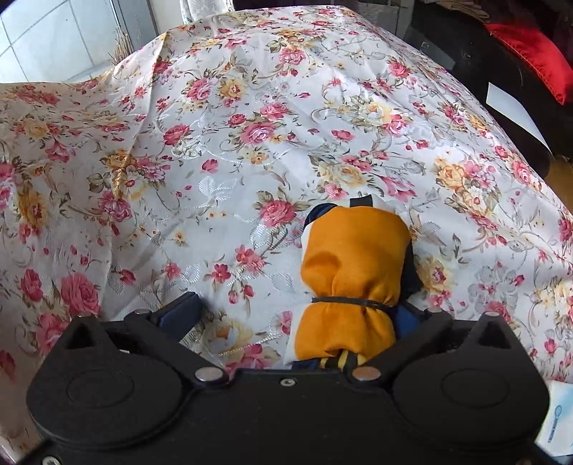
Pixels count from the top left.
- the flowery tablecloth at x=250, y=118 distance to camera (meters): 0.202
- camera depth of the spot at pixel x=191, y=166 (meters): 0.180
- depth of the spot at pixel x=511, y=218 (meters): 0.145
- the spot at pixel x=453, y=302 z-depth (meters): 0.125
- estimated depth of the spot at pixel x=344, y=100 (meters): 0.204
